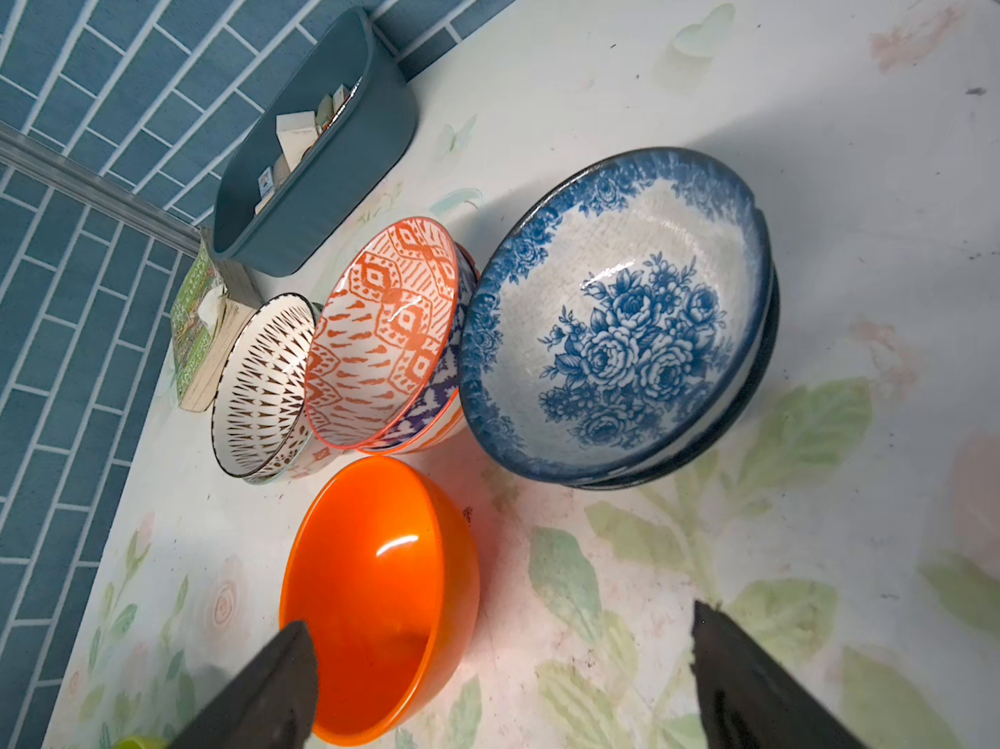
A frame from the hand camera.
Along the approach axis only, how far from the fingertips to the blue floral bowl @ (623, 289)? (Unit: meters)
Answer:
That'd be 0.141 m.
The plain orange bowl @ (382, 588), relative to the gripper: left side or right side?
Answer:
Confirmed: left.
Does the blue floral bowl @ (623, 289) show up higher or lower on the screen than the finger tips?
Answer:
The blue floral bowl @ (623, 289) is higher in the photo.
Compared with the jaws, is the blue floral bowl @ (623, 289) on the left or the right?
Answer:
Pretty sure it's right.
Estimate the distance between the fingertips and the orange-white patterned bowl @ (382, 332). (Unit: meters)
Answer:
Around 0.223 m, I'd say.
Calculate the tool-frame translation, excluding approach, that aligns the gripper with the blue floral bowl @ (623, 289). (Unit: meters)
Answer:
To center the blue floral bowl @ (623, 289) on the tool axis, the gripper moves 0.057 m to the right and 0.023 m up.
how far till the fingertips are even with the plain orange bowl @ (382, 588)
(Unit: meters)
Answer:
That'd be 0.118 m.
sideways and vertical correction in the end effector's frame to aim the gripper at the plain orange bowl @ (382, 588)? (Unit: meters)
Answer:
Move the gripper 0.063 m to the left and 0.129 m down.
